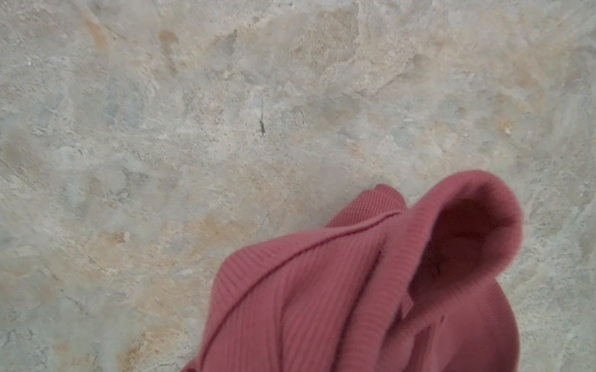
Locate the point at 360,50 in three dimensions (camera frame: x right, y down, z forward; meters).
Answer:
(0.044, -0.088, 0.251)

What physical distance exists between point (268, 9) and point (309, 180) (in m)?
0.117

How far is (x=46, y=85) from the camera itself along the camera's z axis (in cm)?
21.5

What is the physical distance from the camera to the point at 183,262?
0.198 meters

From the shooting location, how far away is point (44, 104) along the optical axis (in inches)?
8.34

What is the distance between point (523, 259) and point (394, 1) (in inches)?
7.71

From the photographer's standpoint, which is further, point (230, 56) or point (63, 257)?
point (230, 56)

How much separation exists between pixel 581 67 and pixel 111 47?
344 millimetres

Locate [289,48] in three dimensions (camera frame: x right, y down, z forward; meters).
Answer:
(-0.006, -0.086, 0.243)

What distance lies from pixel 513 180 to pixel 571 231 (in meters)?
0.053

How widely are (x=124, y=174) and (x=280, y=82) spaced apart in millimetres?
110

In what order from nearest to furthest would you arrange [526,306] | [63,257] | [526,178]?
[63,257]
[526,306]
[526,178]

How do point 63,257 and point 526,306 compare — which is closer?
point 63,257

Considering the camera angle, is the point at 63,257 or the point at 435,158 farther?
the point at 435,158

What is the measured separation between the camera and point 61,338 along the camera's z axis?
180 millimetres

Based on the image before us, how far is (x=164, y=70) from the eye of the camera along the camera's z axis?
0.746ft

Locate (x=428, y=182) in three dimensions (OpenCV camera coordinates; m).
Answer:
(0.088, -0.002, 0.231)

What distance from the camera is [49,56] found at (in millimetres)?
220

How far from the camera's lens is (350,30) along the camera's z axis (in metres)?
0.254

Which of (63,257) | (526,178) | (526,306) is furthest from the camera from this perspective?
(526,178)

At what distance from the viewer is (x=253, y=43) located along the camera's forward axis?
9.48 inches

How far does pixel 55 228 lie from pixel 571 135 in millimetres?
349

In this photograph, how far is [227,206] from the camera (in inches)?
8.25
